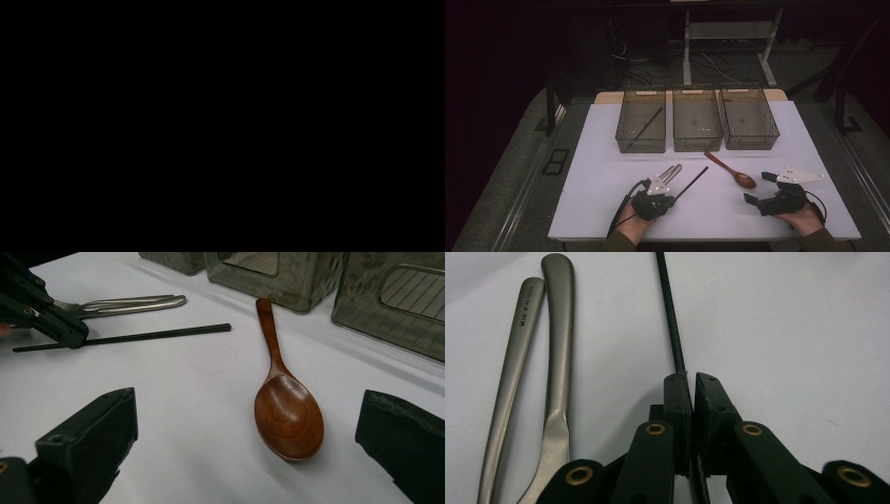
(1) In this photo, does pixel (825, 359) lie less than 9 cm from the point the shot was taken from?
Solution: Nope
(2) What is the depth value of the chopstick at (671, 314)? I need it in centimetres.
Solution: 13.6 cm
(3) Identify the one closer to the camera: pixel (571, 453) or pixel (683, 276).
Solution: Pixel (571, 453)
